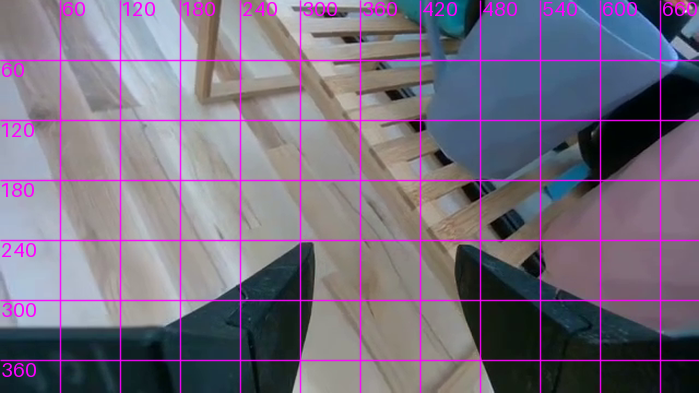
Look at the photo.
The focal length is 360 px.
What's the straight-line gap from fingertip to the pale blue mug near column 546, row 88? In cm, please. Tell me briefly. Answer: Distance is 12.1 centimetres.
